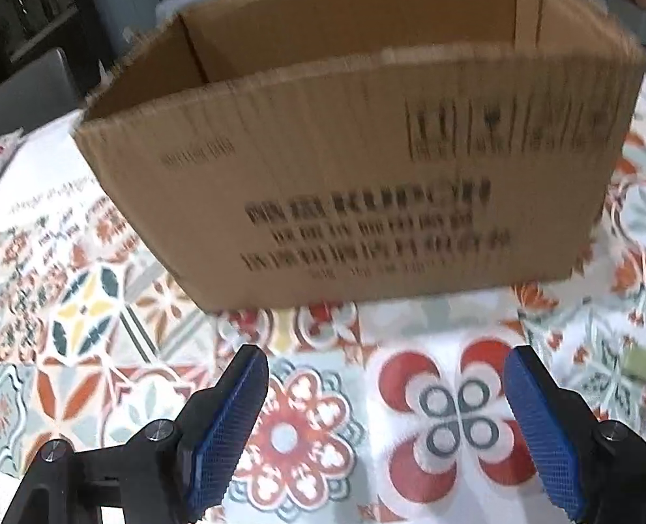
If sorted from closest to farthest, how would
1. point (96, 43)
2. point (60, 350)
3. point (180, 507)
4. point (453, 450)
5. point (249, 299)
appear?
point (180, 507) < point (453, 450) < point (249, 299) < point (60, 350) < point (96, 43)

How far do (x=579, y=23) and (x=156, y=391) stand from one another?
312 mm

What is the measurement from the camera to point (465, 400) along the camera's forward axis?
0.613 ft

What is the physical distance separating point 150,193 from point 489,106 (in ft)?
0.454

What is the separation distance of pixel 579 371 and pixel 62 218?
49.3cm

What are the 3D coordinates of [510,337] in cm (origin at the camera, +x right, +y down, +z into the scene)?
(10.1, 4.3, 20.0)

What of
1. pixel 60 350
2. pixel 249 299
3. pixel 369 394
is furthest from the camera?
pixel 60 350

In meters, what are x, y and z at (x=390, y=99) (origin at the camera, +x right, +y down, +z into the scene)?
(0.021, -0.052, 0.120)

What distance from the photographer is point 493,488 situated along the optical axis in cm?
15.7

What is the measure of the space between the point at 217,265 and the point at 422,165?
0.117m

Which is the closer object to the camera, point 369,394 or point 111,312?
point 369,394

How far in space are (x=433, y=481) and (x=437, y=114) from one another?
16.3 centimetres

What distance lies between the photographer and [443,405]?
188 millimetres

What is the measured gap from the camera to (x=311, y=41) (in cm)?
23.7

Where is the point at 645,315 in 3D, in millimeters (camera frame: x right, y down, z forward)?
(190, 35, 181)

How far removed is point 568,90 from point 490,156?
1.54 inches

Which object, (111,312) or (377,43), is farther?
(111,312)

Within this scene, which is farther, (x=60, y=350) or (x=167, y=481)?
(x=60, y=350)

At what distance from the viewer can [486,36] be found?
220mm

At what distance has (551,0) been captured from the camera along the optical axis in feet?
0.507

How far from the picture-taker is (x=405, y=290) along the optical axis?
0.219m

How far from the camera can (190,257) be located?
0.199m

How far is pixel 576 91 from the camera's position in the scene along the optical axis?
0.351 feet
